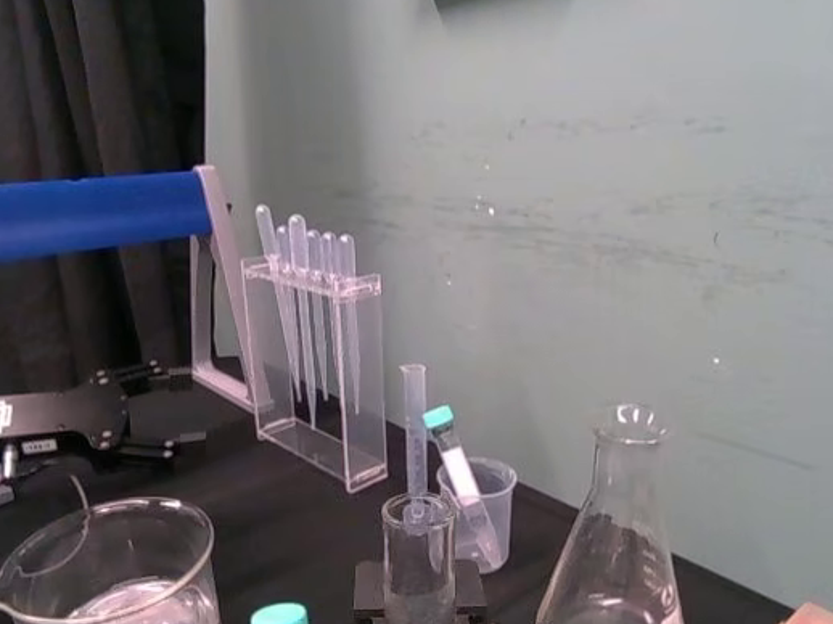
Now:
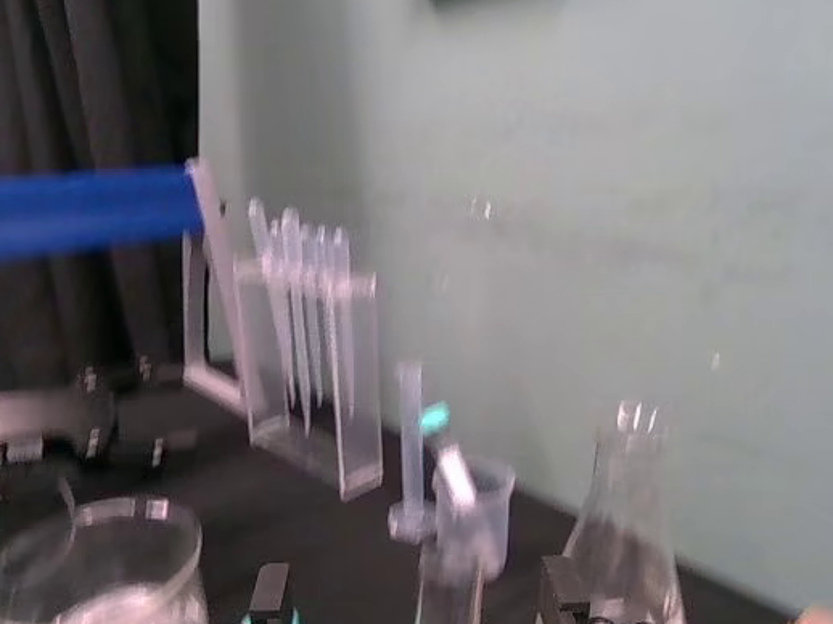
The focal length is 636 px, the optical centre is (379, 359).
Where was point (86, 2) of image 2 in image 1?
[95, 6]
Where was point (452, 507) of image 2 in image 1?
[455, 504]
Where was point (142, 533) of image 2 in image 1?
[155, 527]
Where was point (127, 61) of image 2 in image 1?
[136, 65]
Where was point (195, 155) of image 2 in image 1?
[202, 159]
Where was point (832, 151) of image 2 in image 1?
[831, 156]
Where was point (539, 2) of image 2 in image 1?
[543, 6]
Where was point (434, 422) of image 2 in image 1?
[439, 421]
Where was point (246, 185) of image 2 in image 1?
[253, 187]
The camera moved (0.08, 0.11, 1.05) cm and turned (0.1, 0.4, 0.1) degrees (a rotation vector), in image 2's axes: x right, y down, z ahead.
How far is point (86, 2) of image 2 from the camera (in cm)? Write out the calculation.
Same point in image 1: (95, 6)
Lens distortion: small
Corrected for the turn = (95, 6) rotated by (-0.1, -0.4, -0.1) degrees = (89, 7)
Parallax in y = 7 - 2 = 5 px, too small to triangulate
Estimated depth ≈ 86.0 cm
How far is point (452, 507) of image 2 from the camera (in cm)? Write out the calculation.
Same point in image 1: (455, 504)
Lens distortion: small
Corrected for the turn = (455, 504) rotated by (-0.1, -0.4, -0.1) degrees = (451, 505)
Parallax in y = 505 - 507 = -2 px, too small to triangulate
Estimated depth ≈ 43.8 cm
